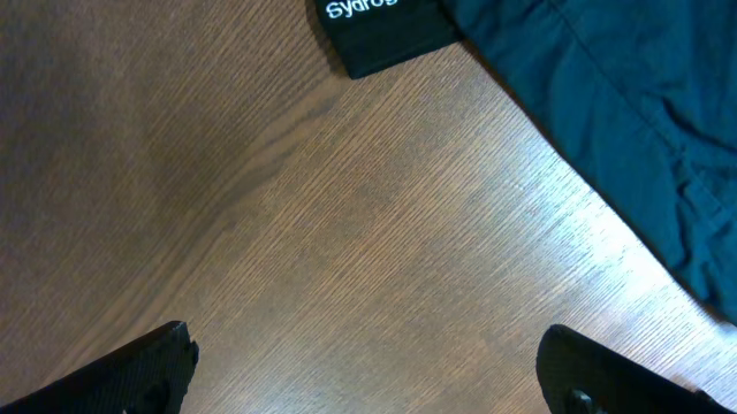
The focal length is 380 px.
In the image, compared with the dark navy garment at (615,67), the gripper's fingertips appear lower.
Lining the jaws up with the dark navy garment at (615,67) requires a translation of 143 millimetres right and 55 millimetres up.
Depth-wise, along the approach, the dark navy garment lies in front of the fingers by 155 millimetres.
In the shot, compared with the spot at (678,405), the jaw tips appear higher.
